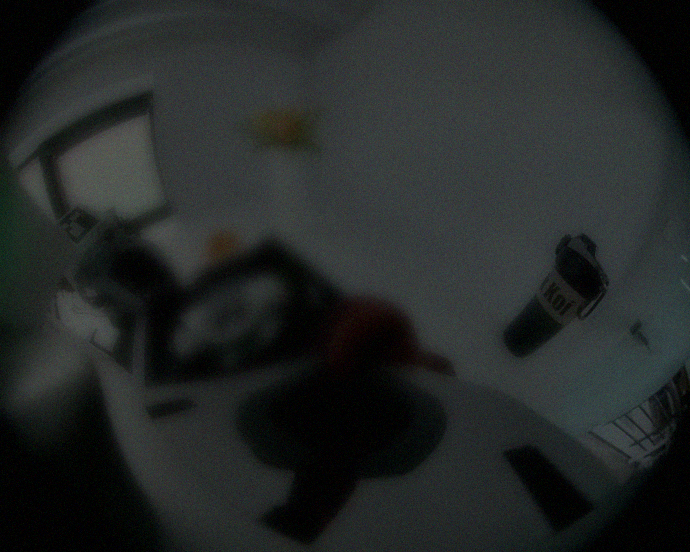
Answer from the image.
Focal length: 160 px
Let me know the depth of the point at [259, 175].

101.4 cm

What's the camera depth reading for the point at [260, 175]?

102.2 cm

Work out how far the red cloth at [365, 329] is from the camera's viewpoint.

9.7 cm

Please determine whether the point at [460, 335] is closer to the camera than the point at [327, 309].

no

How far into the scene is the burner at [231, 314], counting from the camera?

15.4 cm

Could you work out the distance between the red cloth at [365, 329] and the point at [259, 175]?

135.6 cm

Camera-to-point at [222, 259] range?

21.4 cm

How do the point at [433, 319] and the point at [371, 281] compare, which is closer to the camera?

the point at [433, 319]

